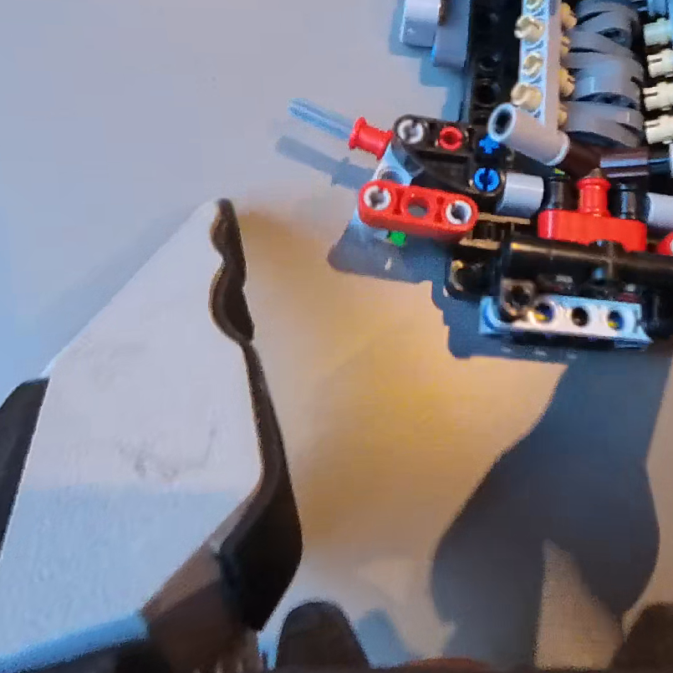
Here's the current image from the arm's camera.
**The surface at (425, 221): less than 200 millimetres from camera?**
yes

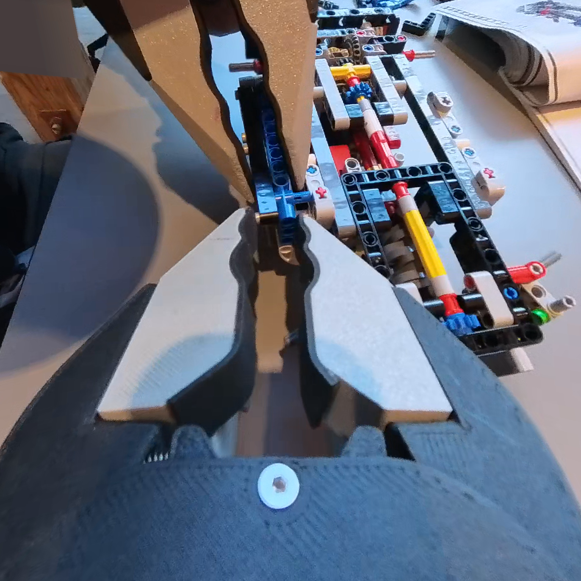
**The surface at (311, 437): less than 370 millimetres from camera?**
yes

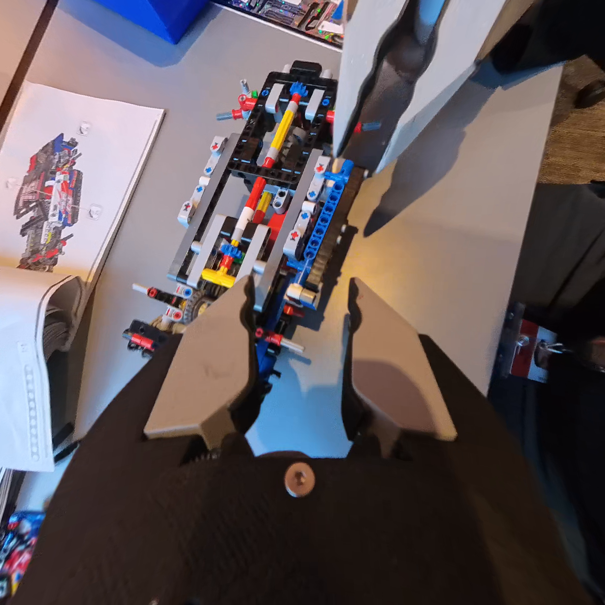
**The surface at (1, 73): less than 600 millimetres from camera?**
yes

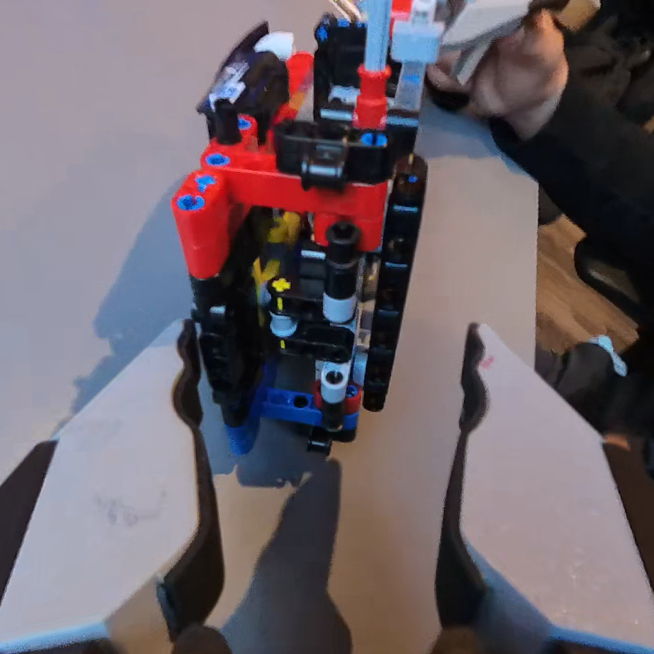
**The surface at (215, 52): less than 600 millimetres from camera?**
yes

